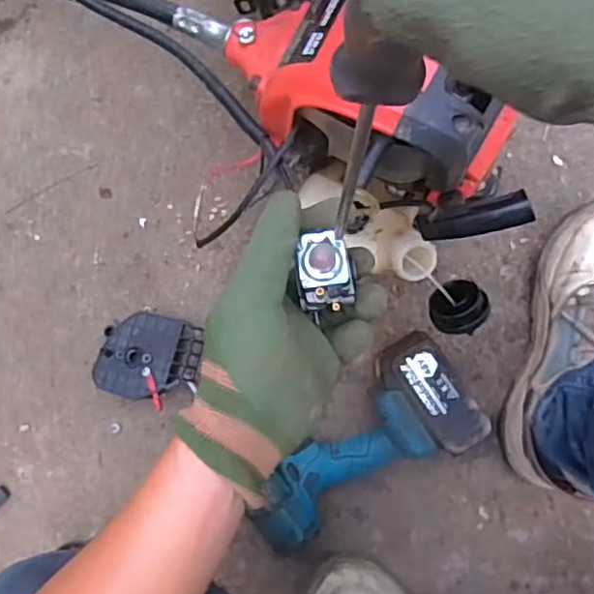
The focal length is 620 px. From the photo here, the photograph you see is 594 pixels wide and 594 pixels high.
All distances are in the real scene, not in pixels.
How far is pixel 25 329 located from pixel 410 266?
42.5cm

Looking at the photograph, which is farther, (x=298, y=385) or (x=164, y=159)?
(x=164, y=159)

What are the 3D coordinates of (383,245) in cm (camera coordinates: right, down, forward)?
(7.0, -4.3, 51.7)

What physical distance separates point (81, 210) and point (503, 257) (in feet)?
1.518

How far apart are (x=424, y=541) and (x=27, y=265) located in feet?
1.701

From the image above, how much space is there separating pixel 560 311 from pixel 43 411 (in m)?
0.537

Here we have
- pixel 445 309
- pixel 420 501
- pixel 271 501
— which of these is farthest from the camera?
pixel 420 501

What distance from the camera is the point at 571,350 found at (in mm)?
572

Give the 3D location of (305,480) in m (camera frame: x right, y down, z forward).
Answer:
(0.006, 0.179, 0.617)

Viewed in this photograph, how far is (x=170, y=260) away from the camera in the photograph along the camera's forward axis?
2.204ft

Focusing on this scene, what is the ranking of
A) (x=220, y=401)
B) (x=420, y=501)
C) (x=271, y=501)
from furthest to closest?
(x=420, y=501) → (x=271, y=501) → (x=220, y=401)

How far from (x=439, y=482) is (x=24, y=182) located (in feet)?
1.836

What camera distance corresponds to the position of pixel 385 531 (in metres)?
0.667

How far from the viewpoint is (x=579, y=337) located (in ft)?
1.874

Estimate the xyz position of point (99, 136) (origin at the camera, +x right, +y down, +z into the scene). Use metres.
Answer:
(-0.229, -0.186, 0.684)

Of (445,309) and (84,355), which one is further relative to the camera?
(84,355)

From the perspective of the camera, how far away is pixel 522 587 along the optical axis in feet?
2.187

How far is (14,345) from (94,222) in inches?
6.42

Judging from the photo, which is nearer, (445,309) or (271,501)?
(445,309)

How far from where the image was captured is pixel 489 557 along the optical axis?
0.667 metres

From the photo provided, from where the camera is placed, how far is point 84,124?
68.4 centimetres

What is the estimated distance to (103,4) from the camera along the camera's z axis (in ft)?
1.833

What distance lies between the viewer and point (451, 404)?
1.969 ft
